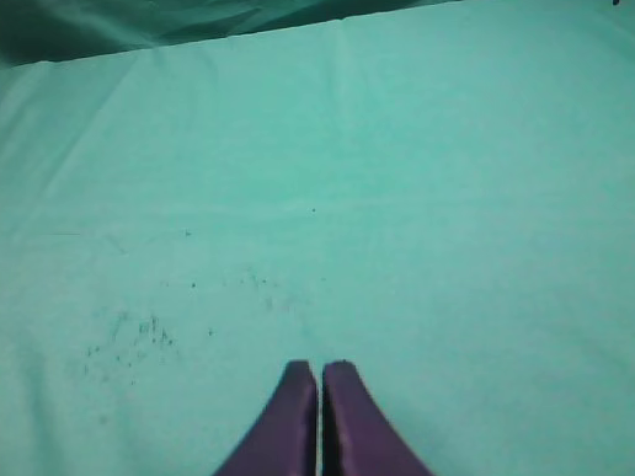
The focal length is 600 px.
**Tell me the distance from the viewpoint to the spot at [91, 325].**
34.9 cm

**Tell me if the spot at [309, 384] is farther away than the spot at [368, 156].**
No

**Estimate depth: the spot at [95, 249].**
40.6 cm

**Check which of the spot at [430, 84] and the spot at [462, 290] is farther from the camera.**
The spot at [430, 84]

**What's the distance to the spot at [447, 469] from the camera position?**
24.5 cm

**Can you measure the spot at [462, 290] to the spot at [309, 384]?**
22.7 cm

